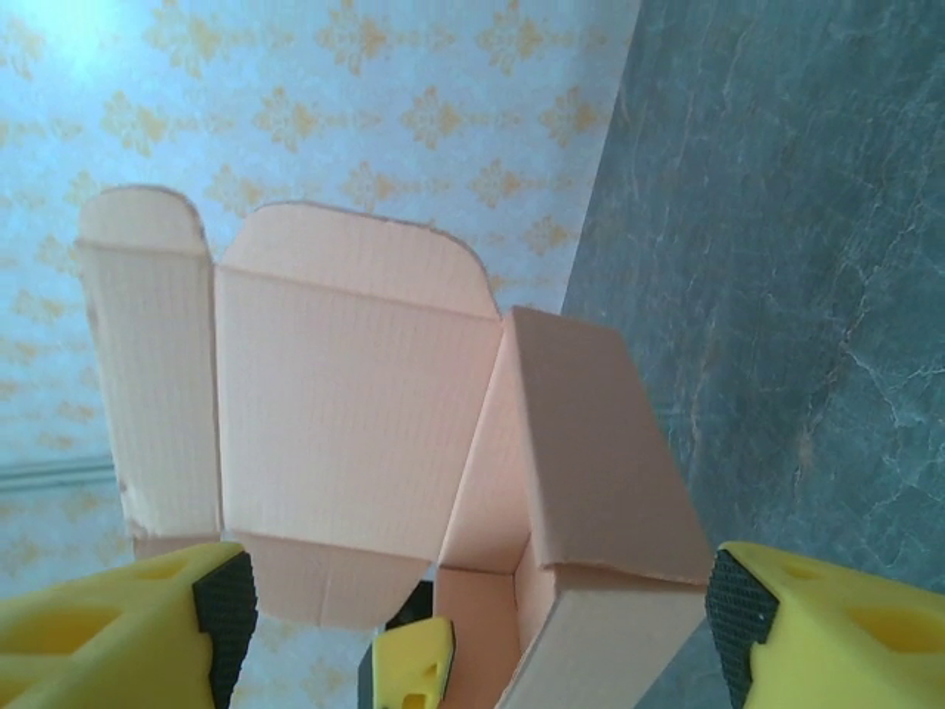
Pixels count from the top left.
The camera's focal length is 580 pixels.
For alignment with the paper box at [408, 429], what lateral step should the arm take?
Left 1.1 inches.
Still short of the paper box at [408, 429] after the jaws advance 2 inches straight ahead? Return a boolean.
True
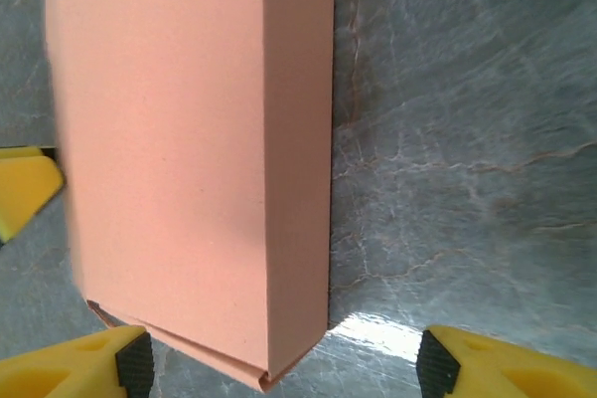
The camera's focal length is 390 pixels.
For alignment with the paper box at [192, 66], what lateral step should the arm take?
Left 1.2 inches.
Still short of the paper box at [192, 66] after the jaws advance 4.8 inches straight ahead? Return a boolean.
False
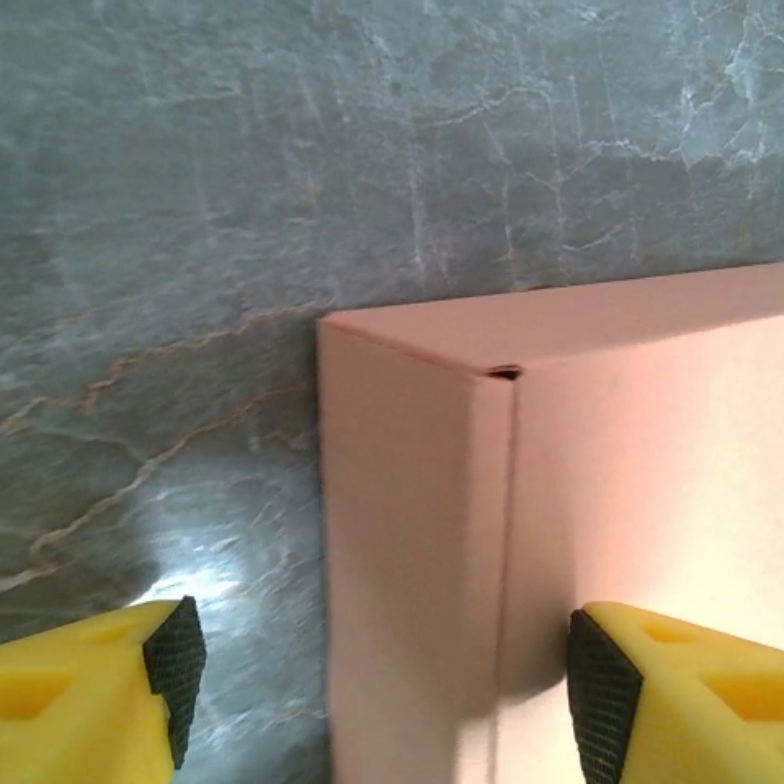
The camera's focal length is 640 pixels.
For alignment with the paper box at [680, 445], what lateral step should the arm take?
Right 1.8 inches.
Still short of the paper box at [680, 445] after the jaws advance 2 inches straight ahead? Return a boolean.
False
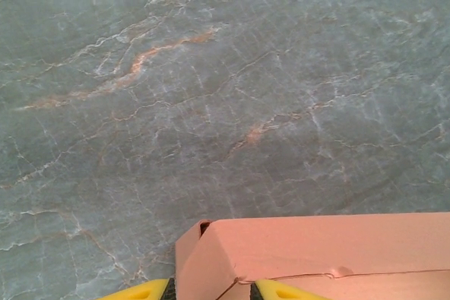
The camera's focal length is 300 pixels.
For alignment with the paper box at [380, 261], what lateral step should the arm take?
Right 2.5 inches.
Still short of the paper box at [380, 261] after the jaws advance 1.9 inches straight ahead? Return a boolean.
False
